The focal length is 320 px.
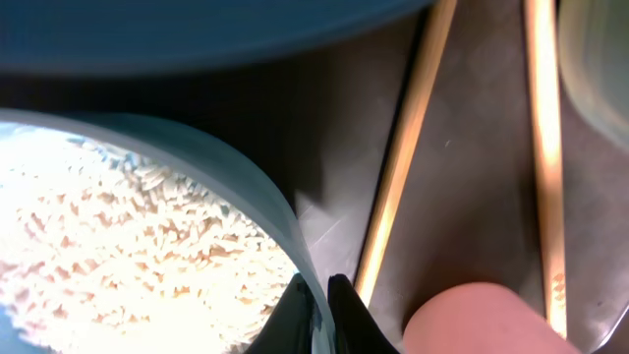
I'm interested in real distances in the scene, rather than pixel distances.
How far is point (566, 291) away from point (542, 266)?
1.20 inches

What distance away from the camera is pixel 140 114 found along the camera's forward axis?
89mm

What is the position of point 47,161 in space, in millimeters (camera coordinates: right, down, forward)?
(-73, -4, 85)

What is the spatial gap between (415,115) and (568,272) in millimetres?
119

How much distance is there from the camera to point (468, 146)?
10.9 cm

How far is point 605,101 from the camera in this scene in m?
0.084

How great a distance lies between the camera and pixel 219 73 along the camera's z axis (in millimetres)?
88

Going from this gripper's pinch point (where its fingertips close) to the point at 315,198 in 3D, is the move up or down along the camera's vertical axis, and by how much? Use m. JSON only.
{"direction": "up", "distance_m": 0.027}

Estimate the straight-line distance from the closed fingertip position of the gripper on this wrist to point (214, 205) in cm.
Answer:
4.0

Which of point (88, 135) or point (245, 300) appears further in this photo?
point (245, 300)

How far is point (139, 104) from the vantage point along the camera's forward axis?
8.7cm

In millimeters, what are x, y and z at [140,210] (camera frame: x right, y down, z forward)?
(-53, 10, 94)

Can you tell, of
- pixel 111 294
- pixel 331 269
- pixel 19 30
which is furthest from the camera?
pixel 331 269

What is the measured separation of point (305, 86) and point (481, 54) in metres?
0.054

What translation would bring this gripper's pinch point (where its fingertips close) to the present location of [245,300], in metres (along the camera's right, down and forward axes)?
(-0.025, 0.010, 0.019)

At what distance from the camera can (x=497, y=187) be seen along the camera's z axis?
0.118 meters

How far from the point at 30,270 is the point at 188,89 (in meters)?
0.073

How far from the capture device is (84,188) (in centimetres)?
8.9

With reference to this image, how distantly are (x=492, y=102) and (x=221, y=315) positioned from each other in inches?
4.63

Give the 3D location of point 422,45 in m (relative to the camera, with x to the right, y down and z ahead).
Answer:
(0.030, -0.038, 0.091)

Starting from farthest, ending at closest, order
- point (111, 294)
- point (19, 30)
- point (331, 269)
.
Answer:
point (331, 269), point (111, 294), point (19, 30)

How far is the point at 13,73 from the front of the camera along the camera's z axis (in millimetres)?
79

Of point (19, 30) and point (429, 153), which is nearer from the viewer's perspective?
point (19, 30)

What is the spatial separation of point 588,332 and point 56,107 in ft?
0.842

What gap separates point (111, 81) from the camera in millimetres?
83

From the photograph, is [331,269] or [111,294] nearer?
[111,294]

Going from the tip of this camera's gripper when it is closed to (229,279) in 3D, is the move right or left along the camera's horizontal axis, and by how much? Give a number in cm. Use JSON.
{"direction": "left", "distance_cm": 2.9}
